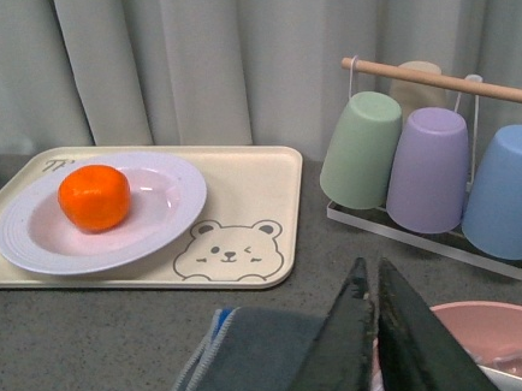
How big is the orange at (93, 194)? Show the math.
Real size ≈ 7.4 cm
Endpoints: (93, 165), (93, 231)
Size in pixels = 231 − 165 = 66 px
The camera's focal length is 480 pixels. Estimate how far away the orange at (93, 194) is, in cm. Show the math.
Distance from the camera = focal length × real size ÷ size in pixels = 480 × 7.4 ÷ 66 = 53.8 cm
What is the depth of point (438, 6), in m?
0.576
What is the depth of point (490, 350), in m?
0.334
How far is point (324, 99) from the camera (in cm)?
63.9
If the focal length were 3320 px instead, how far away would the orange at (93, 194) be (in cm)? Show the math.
Distance from the camera = focal length × real size ÷ size in pixels = 3320 × 7.4 ÷ 66 = 372.2 cm
